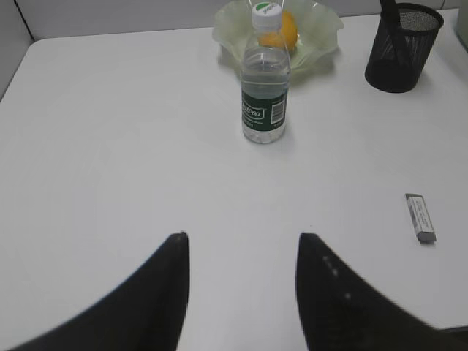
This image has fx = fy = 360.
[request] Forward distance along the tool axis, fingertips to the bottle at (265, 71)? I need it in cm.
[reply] 31.4 cm.
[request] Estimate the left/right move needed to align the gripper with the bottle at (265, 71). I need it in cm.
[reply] Right by 3.1 cm.
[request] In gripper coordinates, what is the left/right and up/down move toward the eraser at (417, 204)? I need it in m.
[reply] Right by 0.199 m, down by 0.112 m.
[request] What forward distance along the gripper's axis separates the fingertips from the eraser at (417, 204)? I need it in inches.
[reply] 10.3 in.
